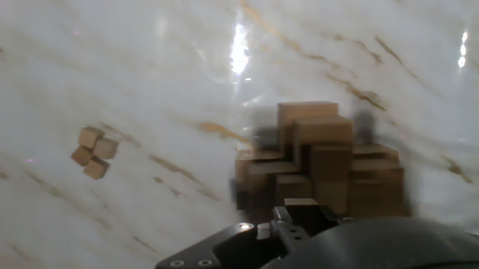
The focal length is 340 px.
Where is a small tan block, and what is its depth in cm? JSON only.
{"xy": [107, 145], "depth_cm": 41.6}
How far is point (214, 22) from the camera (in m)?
0.400
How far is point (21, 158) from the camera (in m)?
0.416
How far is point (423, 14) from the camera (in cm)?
40.4
